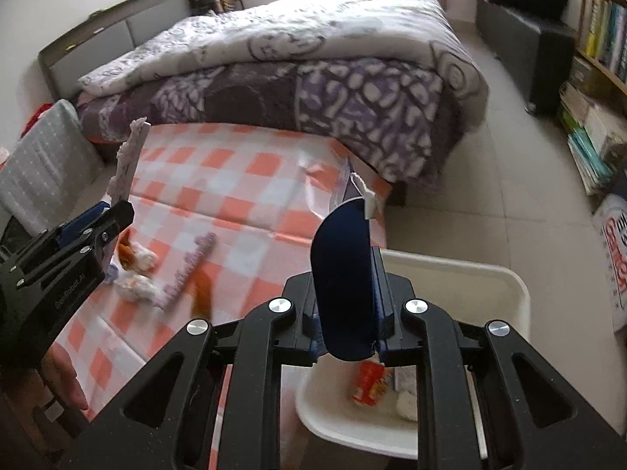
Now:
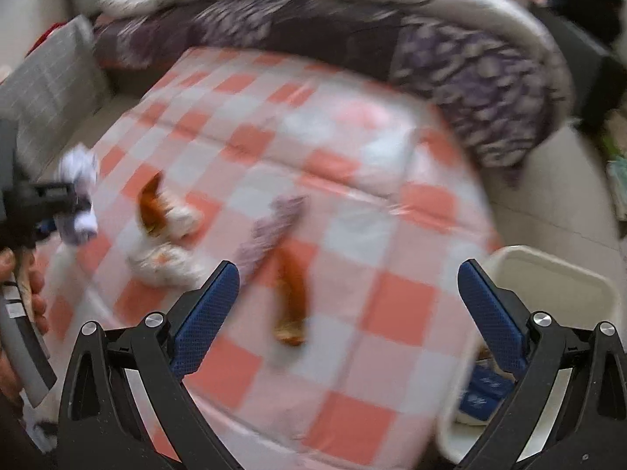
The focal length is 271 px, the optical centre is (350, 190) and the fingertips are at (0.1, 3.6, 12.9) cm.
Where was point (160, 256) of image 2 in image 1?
[132, 282]
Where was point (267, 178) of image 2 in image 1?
[195, 224]
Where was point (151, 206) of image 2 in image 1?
[124, 250]
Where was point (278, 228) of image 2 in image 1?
[196, 257]
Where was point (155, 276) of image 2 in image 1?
[130, 293]
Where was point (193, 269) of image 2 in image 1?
[151, 287]
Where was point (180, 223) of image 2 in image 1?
[144, 260]
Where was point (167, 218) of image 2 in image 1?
[136, 257]
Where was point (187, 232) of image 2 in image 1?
[150, 266]
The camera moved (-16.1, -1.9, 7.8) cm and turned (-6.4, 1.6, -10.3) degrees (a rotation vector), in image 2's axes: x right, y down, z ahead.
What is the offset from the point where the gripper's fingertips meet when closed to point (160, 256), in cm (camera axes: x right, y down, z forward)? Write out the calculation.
In image 1: (132, 282)
Lens distortion: too large to triangulate
Estimated depth ≈ 19.2 cm
Right of the camera ≈ -16.9 cm
Down from the camera ≈ 5.9 cm
Offset = (right, down, depth) - fingertips = (-16.9, 5.9, 19.2) - (0.1, 3.6, 12.9) = (-17.0, 2.3, 6.3) cm
If I closed now, would that point be between the fingertips? no
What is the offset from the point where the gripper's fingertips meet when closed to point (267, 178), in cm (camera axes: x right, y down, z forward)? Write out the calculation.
In image 1: (195, 224)
Lens distortion: too large to triangulate
Estimated depth ≈ 28.3 cm
Right of the camera ≈ -9.0 cm
Down from the camera ≈ -1.2 cm
Offset = (right, down, depth) - fingertips = (-9.0, -1.2, 28.3) - (0.1, 3.6, 12.9) = (-9.1, -4.8, 15.4) cm
If I closed now, would that point be between the fingertips? no
